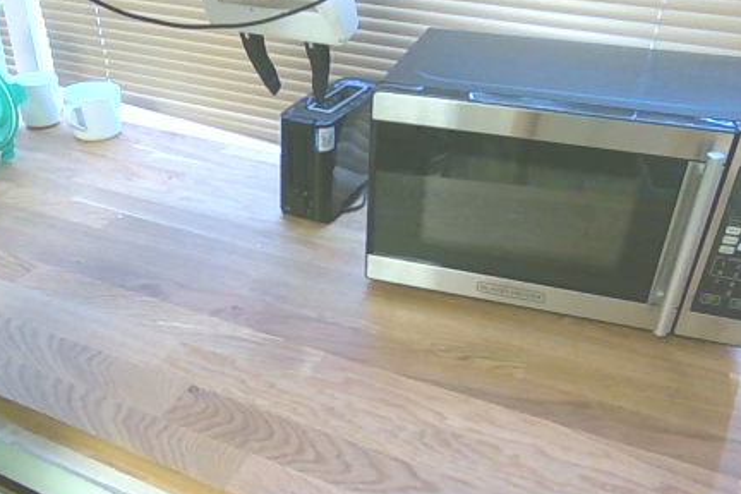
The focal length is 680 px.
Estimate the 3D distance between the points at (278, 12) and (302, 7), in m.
0.036
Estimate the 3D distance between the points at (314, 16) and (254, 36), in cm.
10.9
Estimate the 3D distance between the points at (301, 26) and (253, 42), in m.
0.090
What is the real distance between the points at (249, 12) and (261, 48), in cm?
6.1
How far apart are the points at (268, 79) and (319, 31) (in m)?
0.135
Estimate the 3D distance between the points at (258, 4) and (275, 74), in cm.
12.3
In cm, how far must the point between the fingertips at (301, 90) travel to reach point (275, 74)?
4.2
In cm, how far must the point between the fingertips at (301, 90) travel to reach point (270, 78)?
4.3
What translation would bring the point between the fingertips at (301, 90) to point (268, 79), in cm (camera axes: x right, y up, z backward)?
-4.2, 1.3, 0.1
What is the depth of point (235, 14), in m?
0.798
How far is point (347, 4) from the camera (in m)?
0.725
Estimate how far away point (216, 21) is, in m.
0.822
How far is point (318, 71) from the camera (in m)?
0.813
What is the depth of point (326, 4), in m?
0.719
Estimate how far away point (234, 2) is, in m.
0.786
